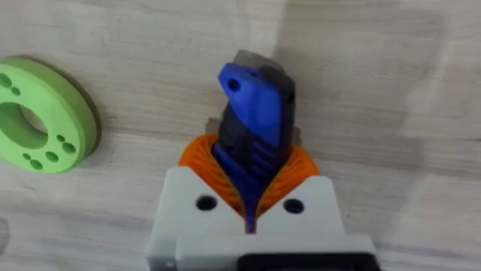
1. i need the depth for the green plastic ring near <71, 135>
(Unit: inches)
7.7 in
